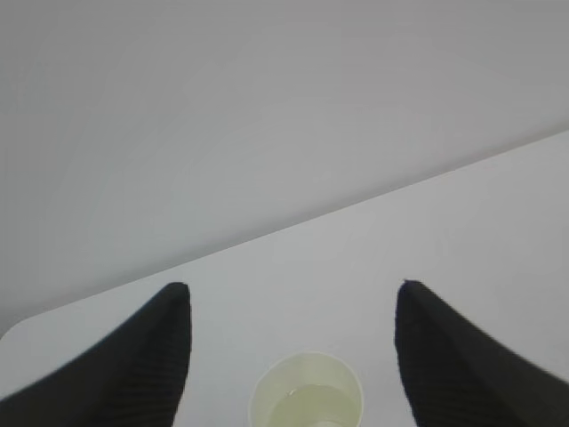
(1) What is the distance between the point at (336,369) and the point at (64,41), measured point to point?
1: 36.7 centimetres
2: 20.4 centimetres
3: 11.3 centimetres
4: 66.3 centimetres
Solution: 1
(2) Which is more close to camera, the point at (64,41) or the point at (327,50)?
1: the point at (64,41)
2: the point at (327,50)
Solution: 1
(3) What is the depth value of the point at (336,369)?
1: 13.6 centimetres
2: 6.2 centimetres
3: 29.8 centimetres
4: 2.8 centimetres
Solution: 3
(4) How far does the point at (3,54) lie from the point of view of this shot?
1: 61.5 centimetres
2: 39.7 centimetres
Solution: 2
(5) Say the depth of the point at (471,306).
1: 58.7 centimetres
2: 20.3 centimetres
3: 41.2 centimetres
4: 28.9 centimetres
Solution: 3
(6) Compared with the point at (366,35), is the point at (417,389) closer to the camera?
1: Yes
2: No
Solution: 1
